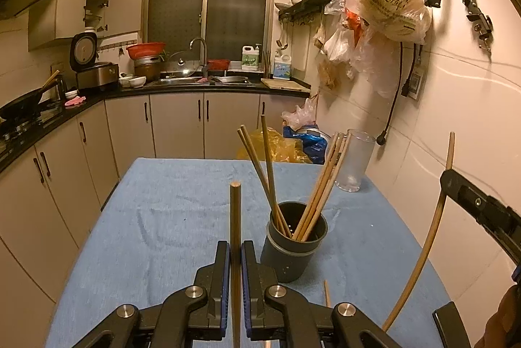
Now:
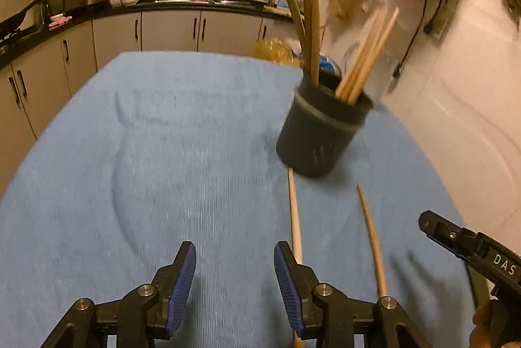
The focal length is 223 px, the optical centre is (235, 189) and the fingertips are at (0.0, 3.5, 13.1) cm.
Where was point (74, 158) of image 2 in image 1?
[117, 271]
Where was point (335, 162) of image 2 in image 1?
[304, 270]
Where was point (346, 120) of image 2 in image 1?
[302, 251]
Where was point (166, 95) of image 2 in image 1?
[178, 216]
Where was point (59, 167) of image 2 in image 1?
[107, 277]
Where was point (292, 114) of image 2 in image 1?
[267, 245]
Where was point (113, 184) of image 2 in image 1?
[149, 294]
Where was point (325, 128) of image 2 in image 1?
[288, 256]
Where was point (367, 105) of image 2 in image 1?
[322, 229]
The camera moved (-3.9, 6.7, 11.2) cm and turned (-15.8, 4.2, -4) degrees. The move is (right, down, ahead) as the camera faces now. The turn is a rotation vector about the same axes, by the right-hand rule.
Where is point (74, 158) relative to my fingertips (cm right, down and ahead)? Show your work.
Match in image 1: (117, 271)
Lens distortion: too large to triangulate
Depth ≈ 20.0 cm
Right of the camera ≈ -18.0 cm
Down from the camera ≈ -3.5 cm
From the fingertips = (right, down, depth) − fingertips = (-18.0, -3.5, 20.0) − (0.0, 3.5, 13.1) = (-18.0, -7.0, 6.9) cm
Between the fingers? no
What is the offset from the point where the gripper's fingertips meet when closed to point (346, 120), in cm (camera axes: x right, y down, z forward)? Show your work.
Match in image 1: (302, 251)
Lens distortion: too large to triangulate
Depth ≈ 17.6 cm
Right of the camera ≈ 10.0 cm
Down from the camera ≈ -6.2 cm
From the fingertips = (right, down, depth) − fingertips = (10.0, -6.2, 17.6) − (0.0, 3.5, 13.1) = (10.0, -9.7, 4.5) cm
Between the fingers? no
